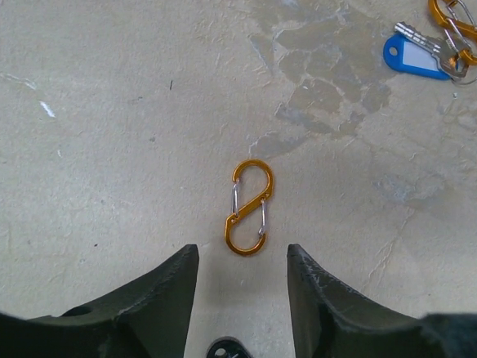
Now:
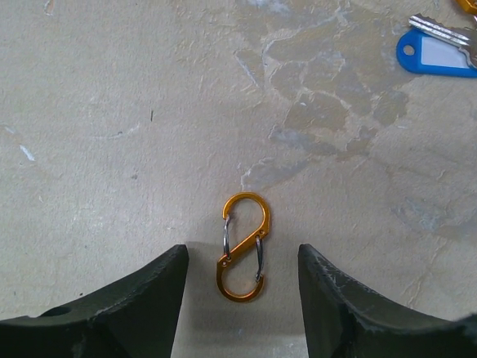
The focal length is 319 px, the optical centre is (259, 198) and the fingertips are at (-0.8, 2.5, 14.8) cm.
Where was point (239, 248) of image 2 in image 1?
[245, 208]
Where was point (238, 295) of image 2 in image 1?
[242, 249]
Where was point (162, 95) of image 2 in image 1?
[182, 67]
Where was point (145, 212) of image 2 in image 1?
[161, 172]
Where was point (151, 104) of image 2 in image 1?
[171, 74]
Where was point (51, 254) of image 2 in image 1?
[68, 207]
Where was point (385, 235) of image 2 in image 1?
[367, 204]
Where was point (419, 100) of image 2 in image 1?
[399, 94]
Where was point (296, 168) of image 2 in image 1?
[297, 142]
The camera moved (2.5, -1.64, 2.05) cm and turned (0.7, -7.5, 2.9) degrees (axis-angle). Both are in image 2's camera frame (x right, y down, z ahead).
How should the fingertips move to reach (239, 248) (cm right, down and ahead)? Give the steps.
Same point in image 1: (245, 208)
Lens distortion: small
With the camera's turn undone = (245, 208) rotated by (-0.7, 7.5, -2.9) degrees = (287, 212)
Shift in x = 287 - 239 = 48 px
Pixels from centre = 287 - 259 = 28 px
Depth = (focal length × move right - pixels from centre × move ahead) / shift = (319 × 2.5 - 28 × 2.05) / 48 = (797.5 - 57.4) / 48 = 740.1 / 48 = 15.4 cm
Right of the camera = (x - centre x) × depth / focal length = (239 - 259) × 15.4 / 319 = -1.0 cm
Down from the camera = (y - centre y) × depth / focal length = (248 - 198) × 15.4 / 319 = 2.4 cm
From the fingertips = (right, down, depth) - fingertips = (-1.0, 2.4, 15.4) - (-0.8, 2.5, 14.8) = (-0.2, -0.1, 0.6) cm
Is that point where the fingertips would close? yes
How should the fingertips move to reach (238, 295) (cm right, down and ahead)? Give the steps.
Same point in image 1: (242, 249)
Lens distortion: small
With the camera's turn undone = (242, 249) rotated by (-0.7, 7.5, -2.9) degrees = (287, 253)
Shift in x = 287 - 238 = 49 px
Pixels from centre = 287 - 259 = 28 px
Depth = (focal length × move right - pixels from centre × move ahead) / shift = (319 × 2.5 - 28 × 2.05) / 49 = (797.5 - 57.4) / 49 = 740.1 / 49 = 15.1 cm
Right of the camera = (x - centre x) × depth / focal length = (238 - 259) × 15.1 / 319 = -1.0 cm
Down from the camera = (y - centre y) × depth / focal length = (295 - 198) × 15.1 / 319 = 4.6 cm
From the fingertips = (right, down, depth) - fingertips = (-1.0, 4.6, 15.1) - (-0.8, 2.5, 14.8) = (-0.2, 2.1, 0.3) cm
Is that point where the fingertips would close? maybe
